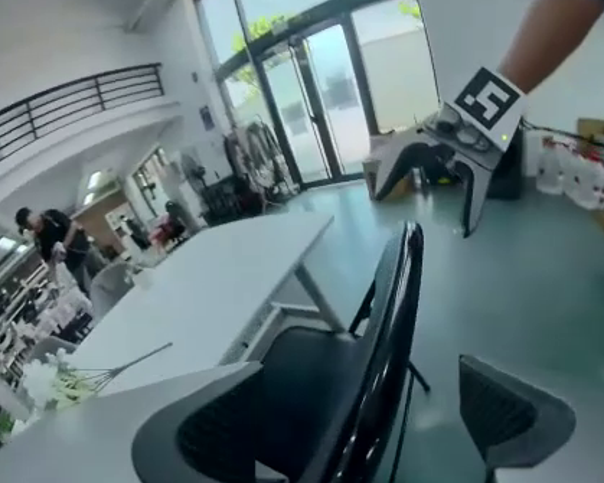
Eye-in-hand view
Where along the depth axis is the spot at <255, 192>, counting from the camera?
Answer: Roughly 380.1 cm from the viewpoint.
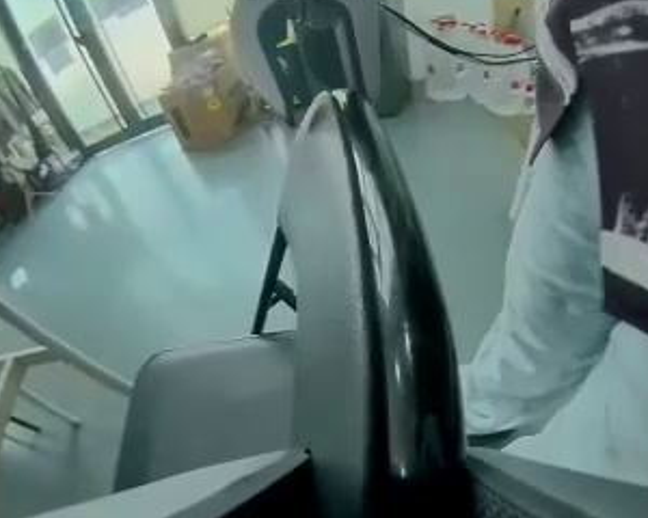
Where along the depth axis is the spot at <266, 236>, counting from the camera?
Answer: Roughly 156.4 cm from the viewpoint.
